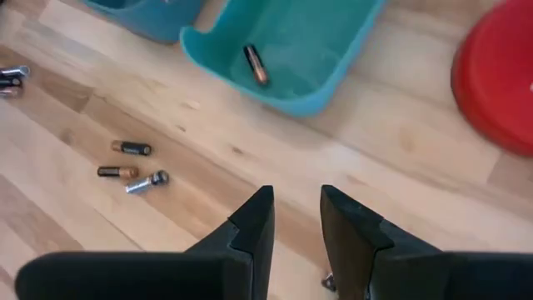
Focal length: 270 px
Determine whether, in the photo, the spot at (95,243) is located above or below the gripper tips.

The spot at (95,243) appears below the gripper tips in the photo.

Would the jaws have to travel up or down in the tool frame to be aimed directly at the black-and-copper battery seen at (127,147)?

It's down in the gripper's frame.

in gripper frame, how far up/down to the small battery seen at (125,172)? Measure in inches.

You'd move 2.9in down.

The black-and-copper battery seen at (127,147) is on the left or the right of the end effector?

Pretty sure it's left.

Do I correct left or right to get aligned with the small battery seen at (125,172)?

Easy: left.

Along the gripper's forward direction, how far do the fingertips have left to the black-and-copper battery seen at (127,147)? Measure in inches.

The black-and-copper battery seen at (127,147): 8.0in.

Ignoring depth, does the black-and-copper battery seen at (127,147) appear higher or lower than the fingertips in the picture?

In the picture, the black-and-copper battery seen at (127,147) appears higher than the fingertips.

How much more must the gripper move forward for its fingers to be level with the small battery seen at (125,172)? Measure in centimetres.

Estimated 18.8cm.

